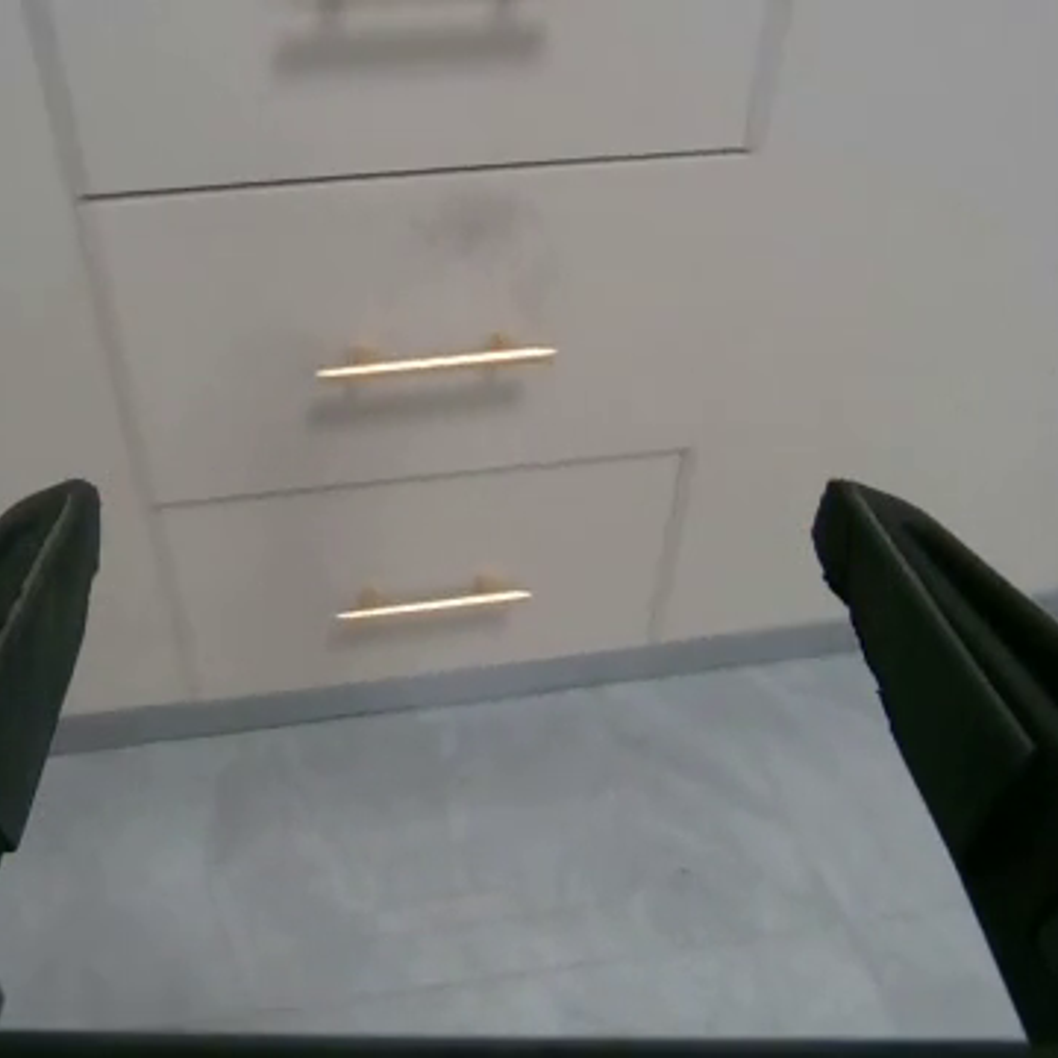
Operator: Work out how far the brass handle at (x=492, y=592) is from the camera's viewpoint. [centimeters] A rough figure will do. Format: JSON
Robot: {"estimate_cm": 81}
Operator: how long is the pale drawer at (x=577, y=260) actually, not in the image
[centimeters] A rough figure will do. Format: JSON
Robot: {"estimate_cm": 42}
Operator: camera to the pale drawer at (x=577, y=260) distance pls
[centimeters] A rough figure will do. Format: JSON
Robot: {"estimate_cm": 62}
